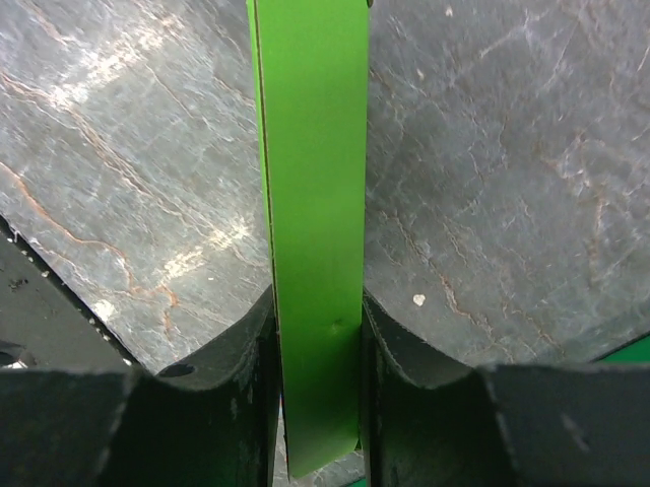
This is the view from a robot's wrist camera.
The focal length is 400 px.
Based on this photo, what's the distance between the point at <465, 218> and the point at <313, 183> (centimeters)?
13.3 centimeters.

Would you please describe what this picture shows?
A dark gripper is holding a long, flat-sided bright green object above a grey stone surface with pale and brownish veins.

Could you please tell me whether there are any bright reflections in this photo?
Yes, on the shiny stone surface.

